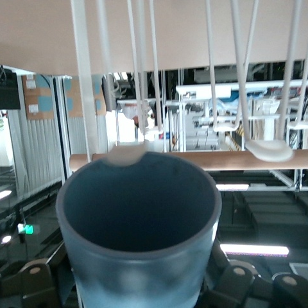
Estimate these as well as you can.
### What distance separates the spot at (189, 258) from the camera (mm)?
Roughly 98 millimetres.

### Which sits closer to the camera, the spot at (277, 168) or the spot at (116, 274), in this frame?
The spot at (116, 274) is closer to the camera.

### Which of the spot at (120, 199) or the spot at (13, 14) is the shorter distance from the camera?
That would be the spot at (120, 199).

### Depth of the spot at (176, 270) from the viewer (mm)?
About 97 millimetres.

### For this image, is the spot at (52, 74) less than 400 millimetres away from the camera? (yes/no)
No

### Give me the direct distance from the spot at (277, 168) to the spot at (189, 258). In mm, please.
My estimate is 110 millimetres.

